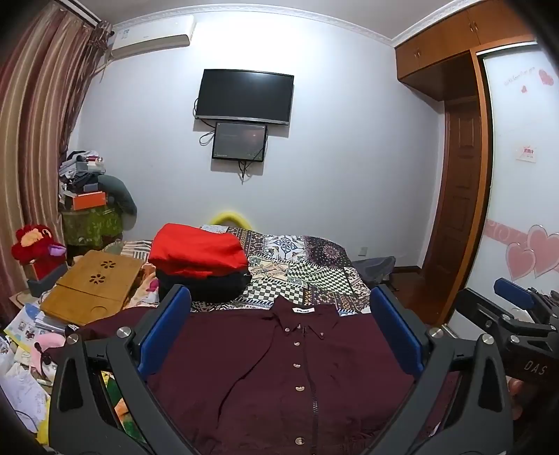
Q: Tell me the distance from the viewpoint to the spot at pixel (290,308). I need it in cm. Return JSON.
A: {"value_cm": 51.0}
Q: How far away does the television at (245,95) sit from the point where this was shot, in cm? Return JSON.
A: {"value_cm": 137.3}
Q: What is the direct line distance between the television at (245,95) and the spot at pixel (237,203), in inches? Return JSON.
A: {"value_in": 33.2}
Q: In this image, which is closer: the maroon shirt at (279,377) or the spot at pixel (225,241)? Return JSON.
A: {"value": "maroon shirt at (279,377)"}
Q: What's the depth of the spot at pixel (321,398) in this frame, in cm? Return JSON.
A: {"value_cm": 21.5}
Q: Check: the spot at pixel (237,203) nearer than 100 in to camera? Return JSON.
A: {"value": true}
